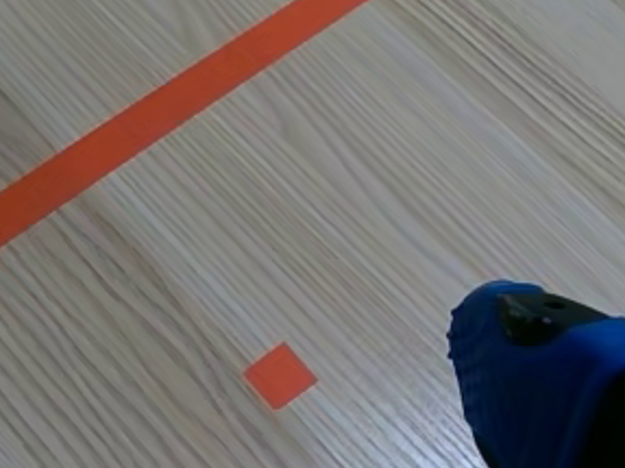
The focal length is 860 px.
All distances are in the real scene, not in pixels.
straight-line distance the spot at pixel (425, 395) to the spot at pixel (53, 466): 5.3 inches.
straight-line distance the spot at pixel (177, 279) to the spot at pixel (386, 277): 3.2 inches.
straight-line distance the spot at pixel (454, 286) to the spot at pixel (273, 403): 3.4 inches.
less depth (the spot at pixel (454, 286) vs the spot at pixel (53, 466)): The spot at pixel (53, 466).
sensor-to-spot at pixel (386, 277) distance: 13.2 inches.
